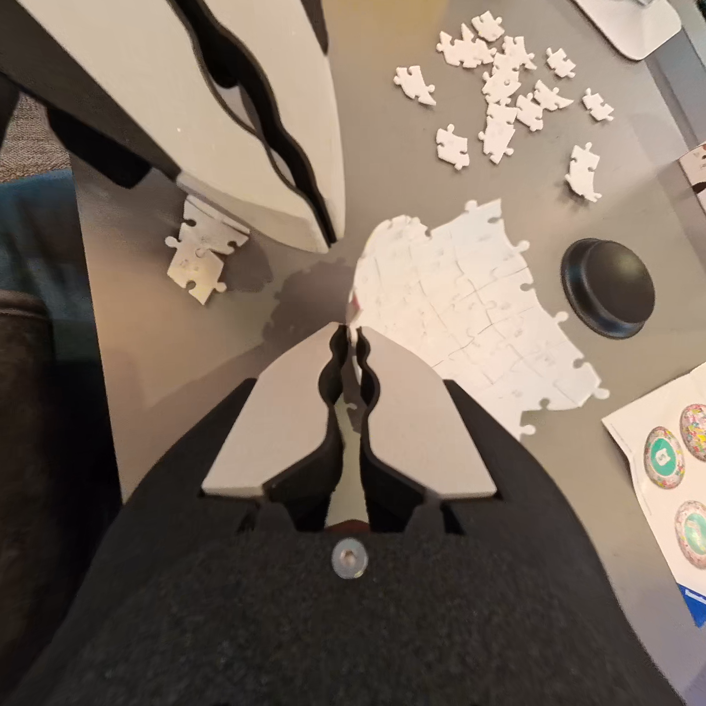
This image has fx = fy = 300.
What's the depth to the point at (248, 522)? [inches]
2.3 inches

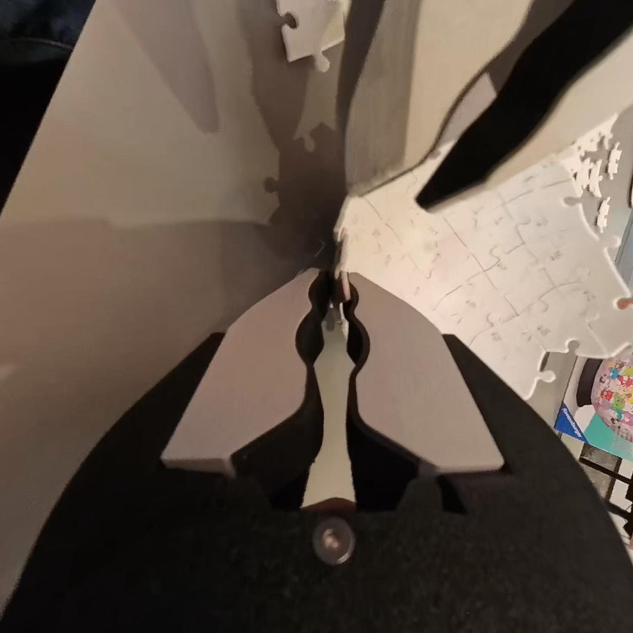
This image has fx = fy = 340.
What's the depth to the point at (108, 241)? [inches]
4.3 inches

